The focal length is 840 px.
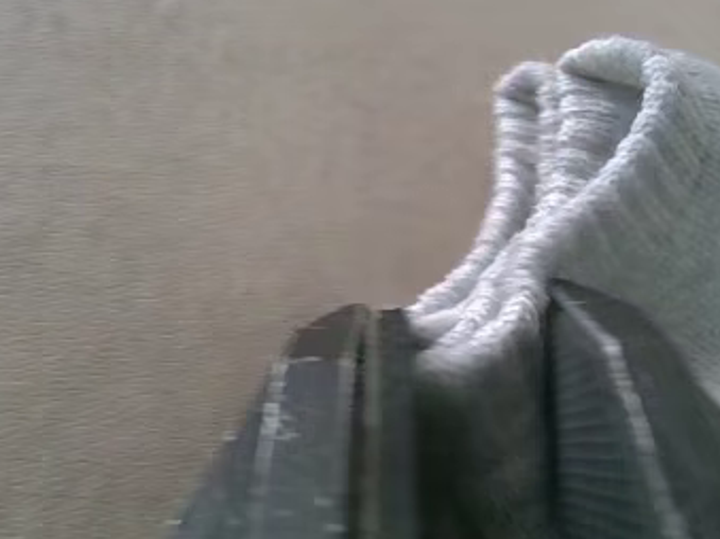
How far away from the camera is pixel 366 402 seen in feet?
0.228

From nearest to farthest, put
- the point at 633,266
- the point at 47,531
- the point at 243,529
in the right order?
the point at 243,529, the point at 47,531, the point at 633,266

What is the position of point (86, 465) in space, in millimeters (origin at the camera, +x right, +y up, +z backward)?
(-28, -20, -85)

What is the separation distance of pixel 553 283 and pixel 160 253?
0.152 feet

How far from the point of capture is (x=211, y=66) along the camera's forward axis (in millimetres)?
120

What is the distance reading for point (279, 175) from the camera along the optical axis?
0.373ft

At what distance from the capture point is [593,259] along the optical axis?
100 millimetres

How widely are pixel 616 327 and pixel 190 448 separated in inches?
1.81

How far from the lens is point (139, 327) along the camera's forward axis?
0.096m

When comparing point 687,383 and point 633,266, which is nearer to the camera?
point 687,383

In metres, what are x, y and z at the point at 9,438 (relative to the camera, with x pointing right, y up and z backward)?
(-0.035, -0.017, -0.085)

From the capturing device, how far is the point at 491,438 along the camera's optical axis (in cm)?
8.7

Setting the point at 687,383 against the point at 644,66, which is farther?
the point at 644,66

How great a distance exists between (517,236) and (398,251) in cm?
1.6

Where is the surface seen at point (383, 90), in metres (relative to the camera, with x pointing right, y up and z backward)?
(0.004, 0.027, -0.128)

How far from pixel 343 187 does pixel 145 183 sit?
26 mm

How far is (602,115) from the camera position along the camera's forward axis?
113 millimetres

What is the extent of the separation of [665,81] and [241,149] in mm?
57

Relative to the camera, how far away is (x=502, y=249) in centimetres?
10.4

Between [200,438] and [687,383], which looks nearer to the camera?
[687,383]

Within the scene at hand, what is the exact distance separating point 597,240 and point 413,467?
4.8 centimetres

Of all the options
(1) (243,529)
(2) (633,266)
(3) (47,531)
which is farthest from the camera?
(2) (633,266)

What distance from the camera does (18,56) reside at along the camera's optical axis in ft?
0.361
